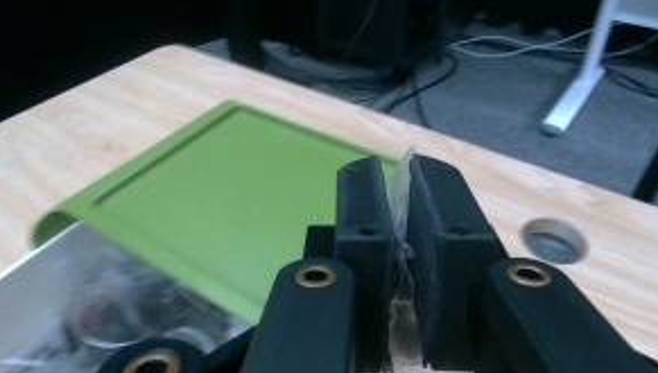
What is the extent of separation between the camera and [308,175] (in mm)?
260

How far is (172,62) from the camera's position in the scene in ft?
2.095

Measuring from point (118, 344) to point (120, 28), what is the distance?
1.240 metres

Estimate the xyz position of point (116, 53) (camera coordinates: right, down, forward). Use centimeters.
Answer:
(-55.1, -34.7, 128.4)

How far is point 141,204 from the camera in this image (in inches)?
9.67

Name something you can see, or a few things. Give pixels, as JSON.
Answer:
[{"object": "thin clear film", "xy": [399, 236]}]

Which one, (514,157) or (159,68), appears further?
(514,157)

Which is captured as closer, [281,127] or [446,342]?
[446,342]

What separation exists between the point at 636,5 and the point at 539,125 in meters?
0.453

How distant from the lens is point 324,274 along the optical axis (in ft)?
0.243

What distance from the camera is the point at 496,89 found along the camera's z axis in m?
1.668

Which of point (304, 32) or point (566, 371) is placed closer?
point (566, 371)

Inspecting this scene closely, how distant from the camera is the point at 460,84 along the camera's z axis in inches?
67.17

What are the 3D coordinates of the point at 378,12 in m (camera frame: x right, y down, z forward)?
(0.154, -0.537, 1.502)

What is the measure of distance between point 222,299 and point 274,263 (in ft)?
0.093

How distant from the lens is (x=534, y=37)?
76.43 inches

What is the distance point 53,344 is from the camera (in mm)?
232

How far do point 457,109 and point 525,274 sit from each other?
1581 mm
